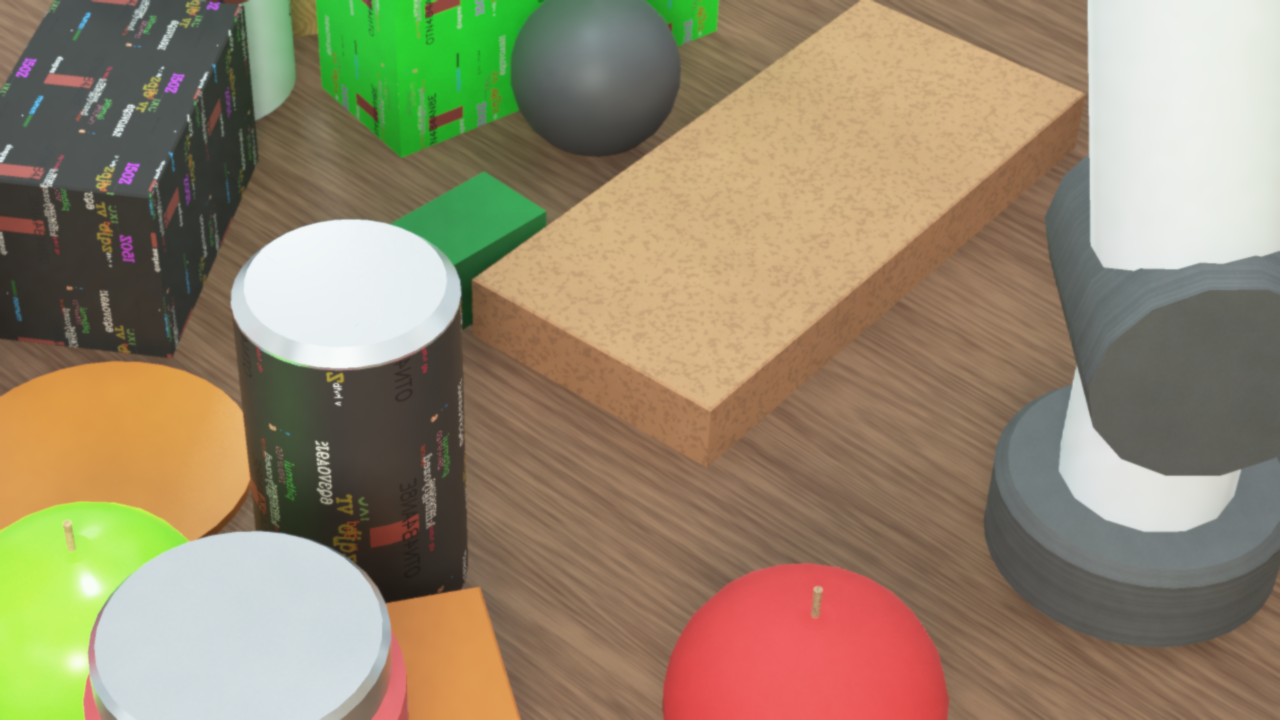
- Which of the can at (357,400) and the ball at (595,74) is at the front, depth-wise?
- The can.
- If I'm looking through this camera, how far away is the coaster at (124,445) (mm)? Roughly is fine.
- About 794 mm.
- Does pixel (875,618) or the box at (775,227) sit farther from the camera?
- The box at (775,227).
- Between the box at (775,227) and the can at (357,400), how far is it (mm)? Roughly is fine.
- About 240 mm.
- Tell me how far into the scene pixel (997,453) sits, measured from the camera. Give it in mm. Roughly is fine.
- About 764 mm.
